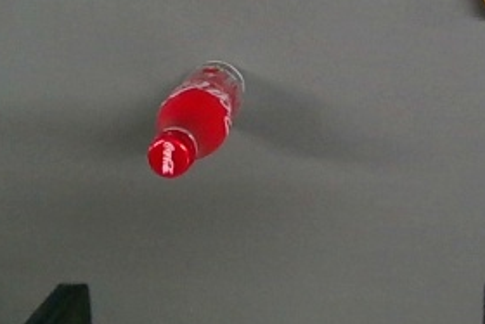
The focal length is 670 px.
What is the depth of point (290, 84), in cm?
59.5
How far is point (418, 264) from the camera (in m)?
0.628
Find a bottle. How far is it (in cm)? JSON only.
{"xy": [200, 110], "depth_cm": 46.6}
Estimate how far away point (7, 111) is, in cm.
60.1
